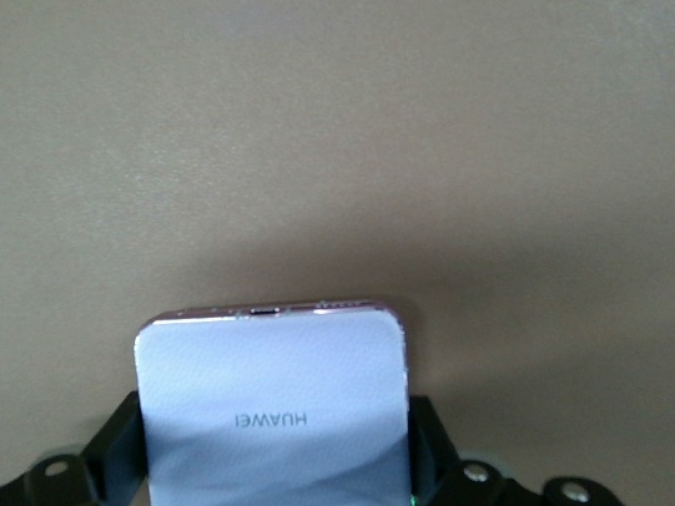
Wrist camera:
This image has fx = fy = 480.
**Question:** In this picture, how far from the camera is the spot at pixel x=567, y=465?
1. 0.109 m 2. 0.155 m
**Answer:** 2. 0.155 m

**Question:** How far apart are the spot at pixel x=520, y=400 and the spot at pixel x=205, y=130 in real space, point to point?
1. 0.225 m 2. 0.073 m 3. 0.128 m
**Answer:** 3. 0.128 m

**Question:** Would you say the spot at pixel x=499, y=114 lies more than 0.3 m from where the camera is?
1. No 2. Yes
**Answer:** 1. No

**Question:** The spot at pixel x=205, y=130 — depth?
1. 0.355 m 2. 0.227 m 3. 0.145 m 4. 0.556 m
**Answer:** 3. 0.145 m

**Question:** need distance the spot at pixel x=598, y=278 to the spot at pixel x=567, y=465
1. 0.117 m 2. 0.059 m 3. 0.231 m
**Answer:** 2. 0.059 m

**Question:** Measure how far the spot at pixel x=459, y=253 and the spot at pixel x=499, y=114 are from each other.
1. 0.044 m 2. 0.064 m
**Answer:** 1. 0.044 m

**Question:** Quick one: depth of the spot at pixel x=598, y=278?
1. 0.416 m 2. 0.151 m 3. 0.297 m 4. 0.212 m
**Answer:** 2. 0.151 m

